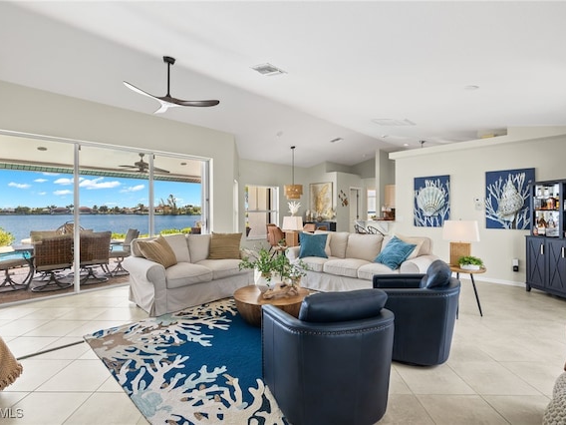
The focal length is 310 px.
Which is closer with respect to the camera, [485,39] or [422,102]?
[485,39]

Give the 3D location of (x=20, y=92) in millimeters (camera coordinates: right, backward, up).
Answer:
(-3495, -4063, 1596)

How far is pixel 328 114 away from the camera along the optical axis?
20.1ft

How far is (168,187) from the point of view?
592cm

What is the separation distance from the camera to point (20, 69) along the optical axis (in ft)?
12.4

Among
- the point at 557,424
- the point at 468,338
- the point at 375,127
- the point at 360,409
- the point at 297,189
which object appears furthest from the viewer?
the point at 297,189

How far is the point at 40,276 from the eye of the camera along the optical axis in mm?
4471

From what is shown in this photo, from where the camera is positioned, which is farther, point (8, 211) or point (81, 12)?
point (8, 211)

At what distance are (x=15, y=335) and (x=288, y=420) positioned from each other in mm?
3082

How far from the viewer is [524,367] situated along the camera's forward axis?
2.65 metres

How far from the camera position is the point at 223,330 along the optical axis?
3.32m

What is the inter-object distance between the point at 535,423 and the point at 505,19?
107 inches

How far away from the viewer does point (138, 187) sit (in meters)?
5.51

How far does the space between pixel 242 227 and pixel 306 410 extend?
24.3ft

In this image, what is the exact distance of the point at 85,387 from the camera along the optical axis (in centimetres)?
230

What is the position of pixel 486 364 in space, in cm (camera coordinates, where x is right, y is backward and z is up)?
(170, -268, -127)

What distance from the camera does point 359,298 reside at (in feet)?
6.04

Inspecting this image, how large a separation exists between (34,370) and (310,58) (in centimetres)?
390

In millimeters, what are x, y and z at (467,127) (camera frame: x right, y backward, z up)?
(3322, -5773, 1535)

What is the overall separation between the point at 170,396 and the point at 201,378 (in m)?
0.28

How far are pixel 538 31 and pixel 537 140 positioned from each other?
361 centimetres

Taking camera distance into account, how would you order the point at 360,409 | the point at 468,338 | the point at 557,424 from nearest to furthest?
the point at 557,424 < the point at 360,409 < the point at 468,338

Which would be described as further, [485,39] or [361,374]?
[485,39]
